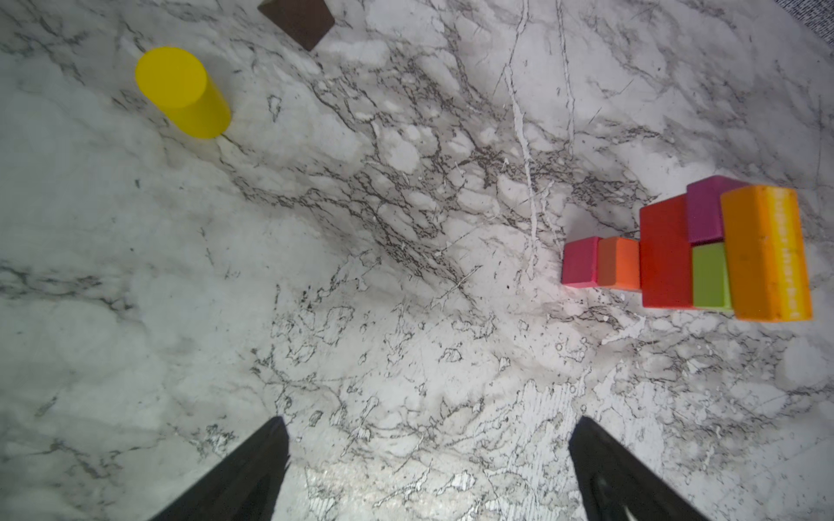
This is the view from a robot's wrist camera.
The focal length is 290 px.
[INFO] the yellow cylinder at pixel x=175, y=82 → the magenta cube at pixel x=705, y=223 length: 274mm
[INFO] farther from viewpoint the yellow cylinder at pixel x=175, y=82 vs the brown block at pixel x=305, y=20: The brown block
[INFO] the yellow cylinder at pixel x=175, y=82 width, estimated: 29mm
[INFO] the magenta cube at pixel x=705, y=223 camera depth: 150mm
